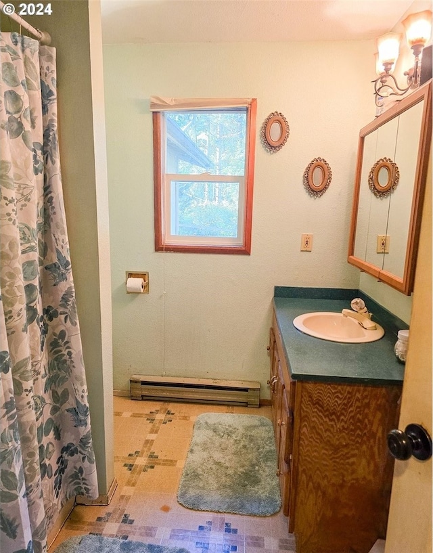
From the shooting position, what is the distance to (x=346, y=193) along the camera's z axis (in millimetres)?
2289

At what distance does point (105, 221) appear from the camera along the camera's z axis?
154 cm

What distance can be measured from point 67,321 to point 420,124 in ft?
5.31

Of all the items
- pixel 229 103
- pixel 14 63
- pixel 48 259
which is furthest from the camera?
pixel 229 103

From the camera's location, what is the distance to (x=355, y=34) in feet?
6.75

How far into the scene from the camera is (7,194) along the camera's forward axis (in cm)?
107

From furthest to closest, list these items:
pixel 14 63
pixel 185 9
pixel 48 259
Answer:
pixel 185 9 > pixel 48 259 > pixel 14 63

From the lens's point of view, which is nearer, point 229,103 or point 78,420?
point 78,420

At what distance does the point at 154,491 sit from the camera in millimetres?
1792

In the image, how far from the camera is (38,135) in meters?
1.26

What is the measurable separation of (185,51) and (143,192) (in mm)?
932

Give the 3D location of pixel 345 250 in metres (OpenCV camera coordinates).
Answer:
(0.88, -0.18, 2.36)

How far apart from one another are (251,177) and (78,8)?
1304 mm

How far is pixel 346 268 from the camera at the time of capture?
93.6 inches

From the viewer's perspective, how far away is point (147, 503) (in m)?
1.72

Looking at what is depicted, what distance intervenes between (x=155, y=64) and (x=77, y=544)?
8.72ft

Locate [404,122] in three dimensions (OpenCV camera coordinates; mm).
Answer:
(825, -675, 1516)

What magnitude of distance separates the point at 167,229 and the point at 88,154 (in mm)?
1122

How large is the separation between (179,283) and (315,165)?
1.23 meters

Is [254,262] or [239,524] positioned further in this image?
[254,262]

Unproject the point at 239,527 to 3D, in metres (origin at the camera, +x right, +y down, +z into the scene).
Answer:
(0.11, 1.16, 1.60)

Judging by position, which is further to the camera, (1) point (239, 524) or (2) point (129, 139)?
(2) point (129, 139)

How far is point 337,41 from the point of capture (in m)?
2.13
